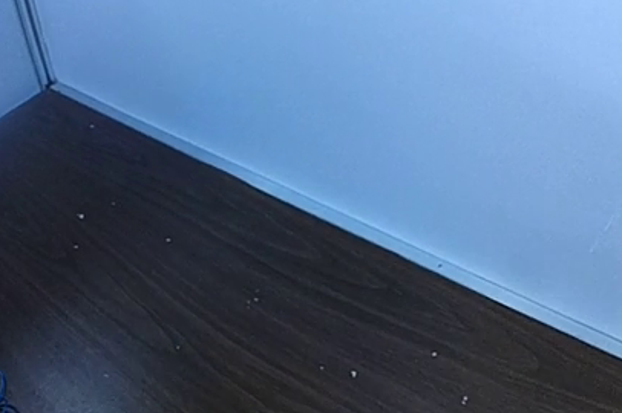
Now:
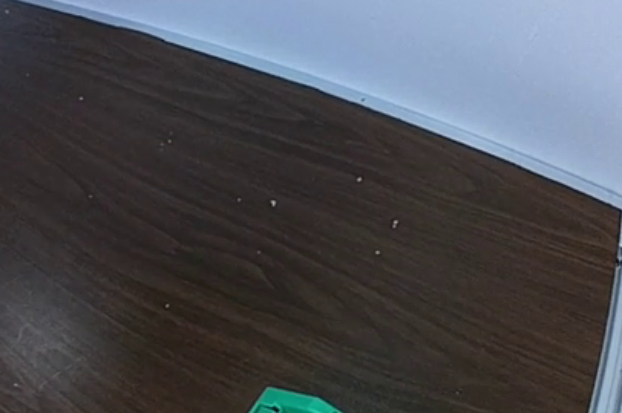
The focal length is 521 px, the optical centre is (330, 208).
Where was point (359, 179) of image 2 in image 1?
[434, 354]
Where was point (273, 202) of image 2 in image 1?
[353, 373]
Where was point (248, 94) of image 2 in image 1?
[332, 255]
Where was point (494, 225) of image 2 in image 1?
[554, 402]
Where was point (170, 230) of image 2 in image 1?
[256, 392]
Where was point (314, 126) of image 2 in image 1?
[394, 295]
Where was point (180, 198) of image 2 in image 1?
[265, 360]
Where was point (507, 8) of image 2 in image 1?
[587, 202]
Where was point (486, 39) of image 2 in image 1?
[563, 227]
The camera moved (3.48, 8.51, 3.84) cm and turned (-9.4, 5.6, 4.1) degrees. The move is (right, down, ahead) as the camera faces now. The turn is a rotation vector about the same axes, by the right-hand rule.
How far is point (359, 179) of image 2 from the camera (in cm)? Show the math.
In image 1: (434, 354)
Lens distortion: too large to triangulate
Depth ≈ 50.0 cm
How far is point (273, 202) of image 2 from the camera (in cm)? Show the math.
In image 1: (353, 373)
Lens distortion: too large to triangulate
Depth ≈ 47.9 cm
